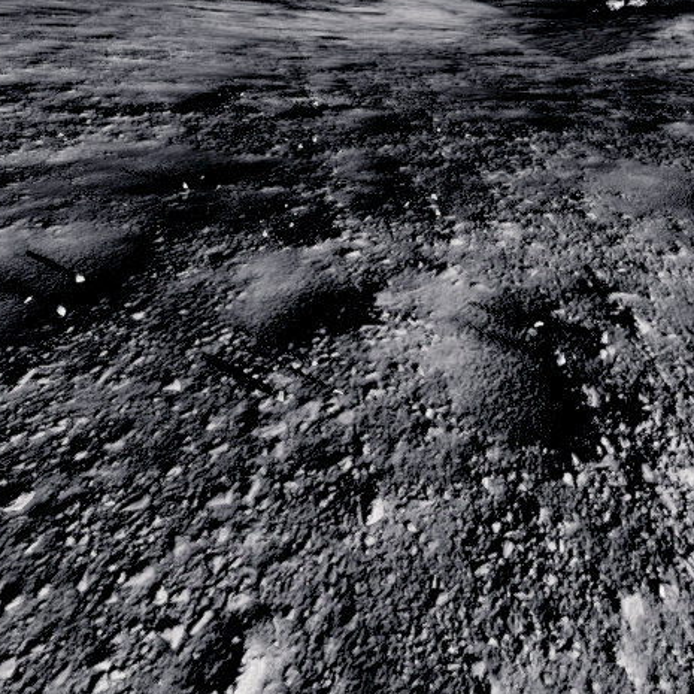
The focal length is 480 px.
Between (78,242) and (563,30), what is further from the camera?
(563,30)

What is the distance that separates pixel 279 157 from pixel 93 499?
3.36 meters

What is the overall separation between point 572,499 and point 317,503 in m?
0.84

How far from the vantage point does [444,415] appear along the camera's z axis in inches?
72.8

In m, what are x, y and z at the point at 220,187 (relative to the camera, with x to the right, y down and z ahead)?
(-0.92, -1.15, 3.37)

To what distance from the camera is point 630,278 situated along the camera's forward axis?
9.31 ft

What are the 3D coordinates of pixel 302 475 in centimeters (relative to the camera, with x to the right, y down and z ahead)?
(-15, 42, 158)

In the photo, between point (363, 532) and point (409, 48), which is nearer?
point (363, 532)

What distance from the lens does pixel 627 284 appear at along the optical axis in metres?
2.78

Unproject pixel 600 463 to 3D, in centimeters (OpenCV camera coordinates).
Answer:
(89, 41, 177)

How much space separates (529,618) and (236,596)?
0.79 m

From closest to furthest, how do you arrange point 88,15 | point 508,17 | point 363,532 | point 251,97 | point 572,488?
point 363,532, point 572,488, point 251,97, point 88,15, point 508,17

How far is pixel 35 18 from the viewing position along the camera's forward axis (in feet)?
26.3

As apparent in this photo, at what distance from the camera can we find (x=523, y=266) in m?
2.78

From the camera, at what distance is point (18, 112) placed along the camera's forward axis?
4308 millimetres

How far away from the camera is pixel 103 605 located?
3.99 feet

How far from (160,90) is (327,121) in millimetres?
2095

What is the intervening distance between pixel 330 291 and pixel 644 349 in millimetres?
1486

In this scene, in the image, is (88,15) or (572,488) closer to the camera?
(572,488)

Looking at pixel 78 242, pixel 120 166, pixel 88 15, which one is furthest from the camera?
pixel 88 15

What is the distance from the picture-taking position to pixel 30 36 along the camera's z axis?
22.6 ft

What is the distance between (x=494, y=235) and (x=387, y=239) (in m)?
0.70

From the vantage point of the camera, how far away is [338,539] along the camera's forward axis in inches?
56.3
